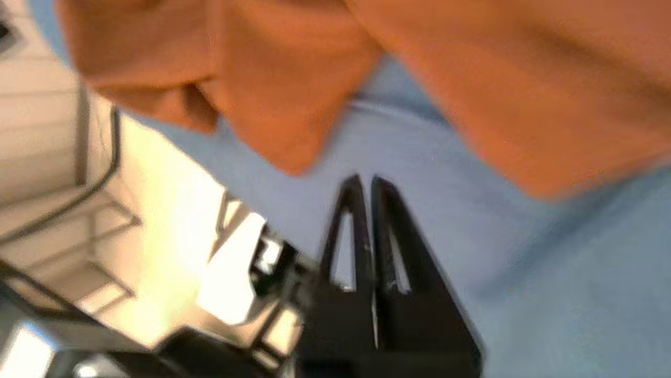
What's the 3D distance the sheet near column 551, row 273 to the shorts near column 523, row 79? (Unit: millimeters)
approx. 120mm
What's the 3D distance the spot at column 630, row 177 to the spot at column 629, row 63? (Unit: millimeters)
approx. 62mm
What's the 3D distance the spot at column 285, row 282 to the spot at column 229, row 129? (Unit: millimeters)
approx. 644mm
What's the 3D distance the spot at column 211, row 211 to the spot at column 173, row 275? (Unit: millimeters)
approx. 468mm
